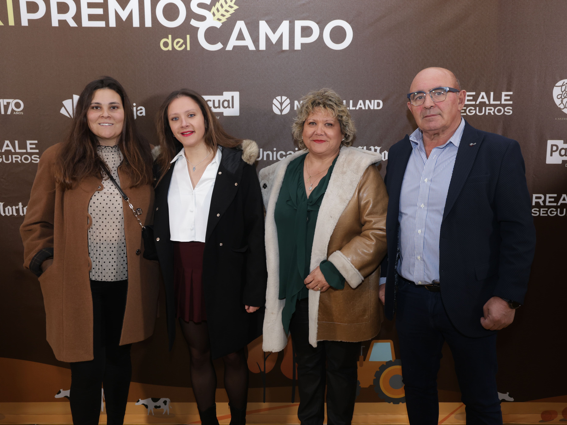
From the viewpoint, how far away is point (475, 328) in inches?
72.5

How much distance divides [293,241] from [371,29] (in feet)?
4.96

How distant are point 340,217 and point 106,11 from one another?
204 centimetres

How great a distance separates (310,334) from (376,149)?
134 centimetres

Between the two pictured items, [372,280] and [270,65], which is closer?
[372,280]

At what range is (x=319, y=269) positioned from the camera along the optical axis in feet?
6.56

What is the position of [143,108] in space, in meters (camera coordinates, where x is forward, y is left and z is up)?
(2.66, 0.94, 0.70)

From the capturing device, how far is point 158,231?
2069 millimetres

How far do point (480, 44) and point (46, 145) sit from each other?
297cm

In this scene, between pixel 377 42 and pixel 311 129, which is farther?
pixel 377 42

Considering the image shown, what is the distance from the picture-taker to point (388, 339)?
2.85 m

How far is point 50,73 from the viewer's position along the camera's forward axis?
8.60ft

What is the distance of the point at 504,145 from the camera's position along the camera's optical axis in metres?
1.77

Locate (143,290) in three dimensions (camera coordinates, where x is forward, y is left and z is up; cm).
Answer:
(216, 76, -43)

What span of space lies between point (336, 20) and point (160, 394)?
2897mm

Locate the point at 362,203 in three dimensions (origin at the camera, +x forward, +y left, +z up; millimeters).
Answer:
(2015, -405, 45)

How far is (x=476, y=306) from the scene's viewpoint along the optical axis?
1821 mm

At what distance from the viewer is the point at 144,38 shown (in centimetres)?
259

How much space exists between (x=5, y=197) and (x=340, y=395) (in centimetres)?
256

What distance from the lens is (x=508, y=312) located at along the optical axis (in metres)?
1.77

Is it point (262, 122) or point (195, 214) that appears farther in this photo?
point (262, 122)
